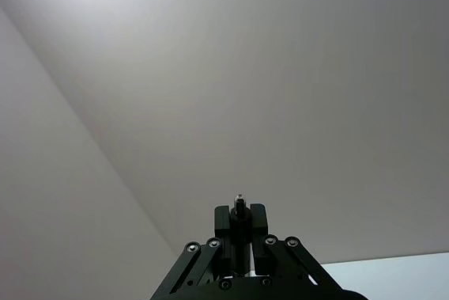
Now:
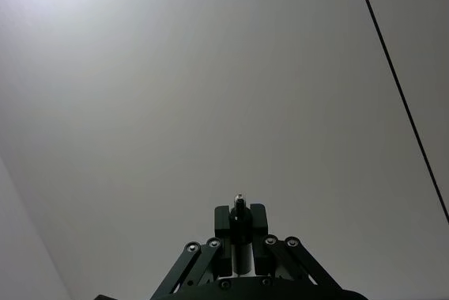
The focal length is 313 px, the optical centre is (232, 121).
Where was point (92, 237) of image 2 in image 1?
[185, 204]
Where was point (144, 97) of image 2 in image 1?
[208, 64]
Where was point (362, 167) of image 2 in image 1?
out of view
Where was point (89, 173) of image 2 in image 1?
[171, 147]
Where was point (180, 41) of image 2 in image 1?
out of view
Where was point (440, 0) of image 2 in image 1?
out of view
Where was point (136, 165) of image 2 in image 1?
[212, 133]
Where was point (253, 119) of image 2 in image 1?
[327, 64]
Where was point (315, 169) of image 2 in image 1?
[407, 108]
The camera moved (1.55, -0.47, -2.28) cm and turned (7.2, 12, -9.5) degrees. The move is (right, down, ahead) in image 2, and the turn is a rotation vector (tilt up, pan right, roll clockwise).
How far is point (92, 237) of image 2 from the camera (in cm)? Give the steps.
In image 1: (185, 204)
Lens distortion: small
With the camera's turn undone = (185, 204) rotated by (-7.2, -12, 9.5) degrees = (93, 239)
Parallax in y = 239 - 237 = 2 px, too small to triangulate
Estimated depth ≈ 77.9 cm
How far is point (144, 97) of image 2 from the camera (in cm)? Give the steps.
In image 1: (208, 64)
Lens distortion: small
With the camera's turn undone = (208, 64) rotated by (-7.2, -12, 9.5) degrees = (148, 94)
Parallax in x = 148 - 144 = 4 px, too small to triangulate
Estimated depth ≈ 62.2 cm
